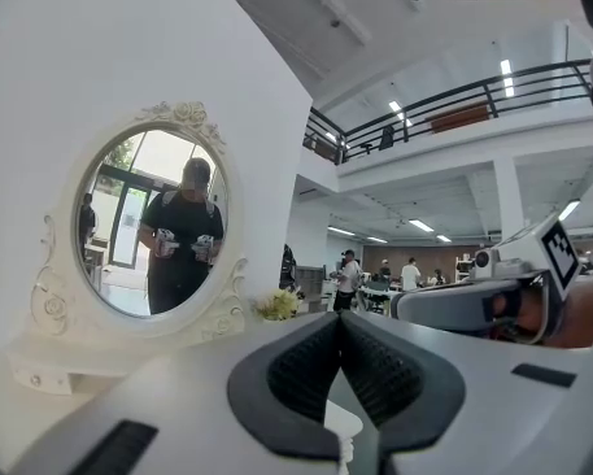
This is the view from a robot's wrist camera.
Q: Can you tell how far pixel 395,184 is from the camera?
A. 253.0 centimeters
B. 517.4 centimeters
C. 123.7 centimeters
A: A
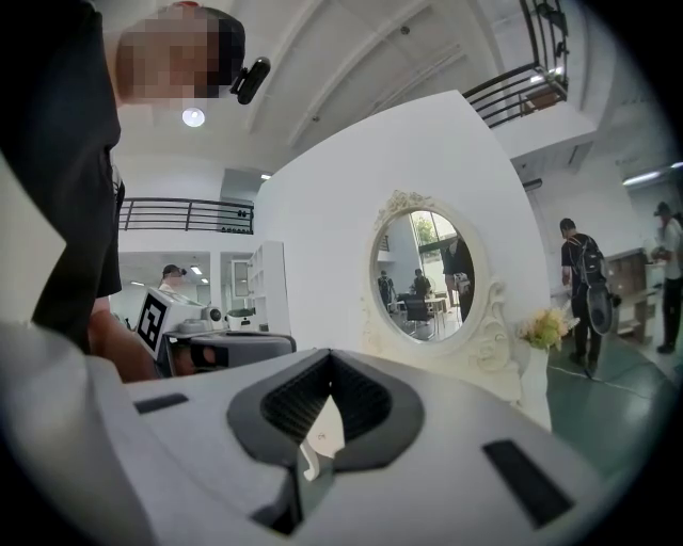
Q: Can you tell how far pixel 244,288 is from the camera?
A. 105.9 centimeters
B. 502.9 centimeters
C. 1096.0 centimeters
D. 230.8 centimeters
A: D
